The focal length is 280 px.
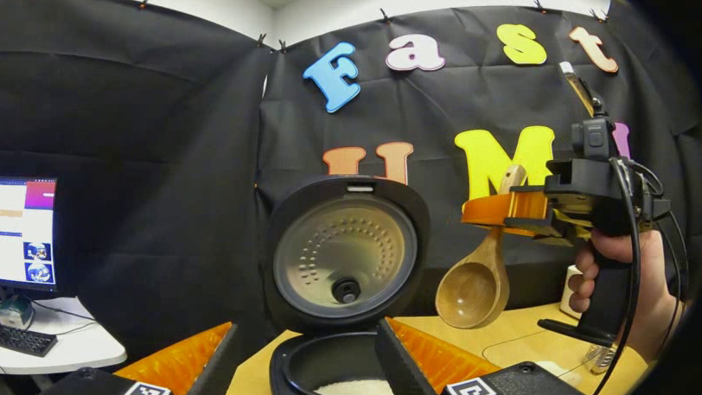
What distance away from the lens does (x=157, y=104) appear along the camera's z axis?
2.274 feet

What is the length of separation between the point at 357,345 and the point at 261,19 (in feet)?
7.035

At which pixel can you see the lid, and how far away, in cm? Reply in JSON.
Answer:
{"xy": [347, 254], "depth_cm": 34.4}

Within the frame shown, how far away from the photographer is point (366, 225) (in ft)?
1.089

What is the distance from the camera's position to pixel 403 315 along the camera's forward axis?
781mm

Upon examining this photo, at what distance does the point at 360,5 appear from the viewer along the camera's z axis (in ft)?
4.101

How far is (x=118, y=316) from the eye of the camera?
1.811 ft

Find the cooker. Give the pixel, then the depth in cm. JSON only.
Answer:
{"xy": [347, 380], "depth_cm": 32.0}

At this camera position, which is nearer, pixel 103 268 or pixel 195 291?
pixel 103 268

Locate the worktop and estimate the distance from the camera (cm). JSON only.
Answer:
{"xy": [520, 329], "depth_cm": 53.8}

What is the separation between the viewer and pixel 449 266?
0.746 m

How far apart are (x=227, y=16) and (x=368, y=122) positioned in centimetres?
136.3

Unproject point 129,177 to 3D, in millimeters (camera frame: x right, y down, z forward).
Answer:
(-670, -80, 636)

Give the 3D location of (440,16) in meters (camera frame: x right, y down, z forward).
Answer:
(0.385, -0.800, 0.816)

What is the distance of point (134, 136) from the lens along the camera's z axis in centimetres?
63.8

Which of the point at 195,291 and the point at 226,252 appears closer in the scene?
the point at 195,291

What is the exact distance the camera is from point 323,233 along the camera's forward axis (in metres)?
0.322

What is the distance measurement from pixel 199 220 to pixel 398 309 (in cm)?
73.7

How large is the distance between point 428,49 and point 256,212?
95.9 centimetres
